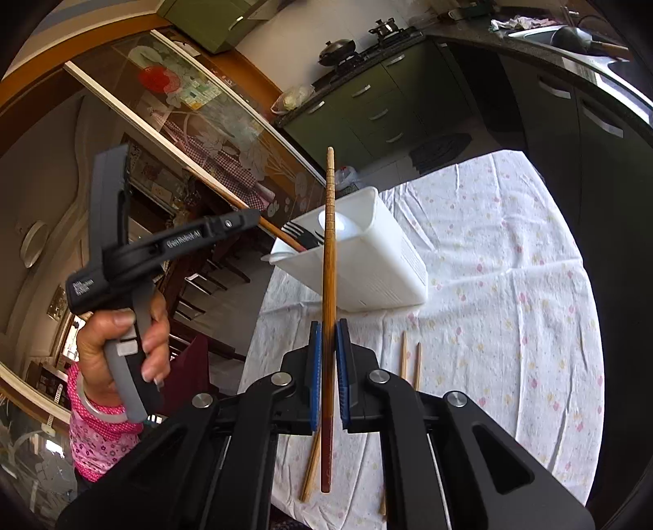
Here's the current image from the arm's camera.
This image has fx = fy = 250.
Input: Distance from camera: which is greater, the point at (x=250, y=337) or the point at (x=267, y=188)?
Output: point at (x=250, y=337)
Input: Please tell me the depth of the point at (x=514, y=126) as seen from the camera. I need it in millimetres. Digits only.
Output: 735
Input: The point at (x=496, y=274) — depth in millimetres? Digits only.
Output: 257
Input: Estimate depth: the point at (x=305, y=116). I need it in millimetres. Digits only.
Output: 1592
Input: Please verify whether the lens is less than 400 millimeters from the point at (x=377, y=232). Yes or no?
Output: yes
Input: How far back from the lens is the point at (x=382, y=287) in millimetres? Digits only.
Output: 290
